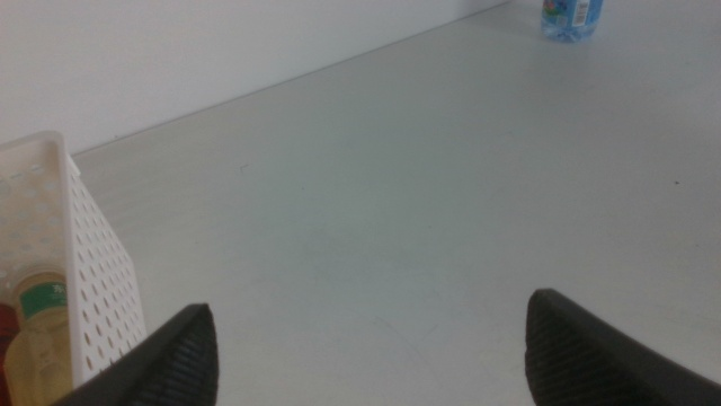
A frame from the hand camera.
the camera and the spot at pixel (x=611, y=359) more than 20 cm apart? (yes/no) No.
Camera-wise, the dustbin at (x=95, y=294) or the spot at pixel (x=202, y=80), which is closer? dustbin at (x=95, y=294)
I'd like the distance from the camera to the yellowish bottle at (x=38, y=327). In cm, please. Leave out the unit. 36.3
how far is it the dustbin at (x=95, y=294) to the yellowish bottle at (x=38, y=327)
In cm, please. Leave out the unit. 7.3
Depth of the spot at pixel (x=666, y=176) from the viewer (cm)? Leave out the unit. 46.2
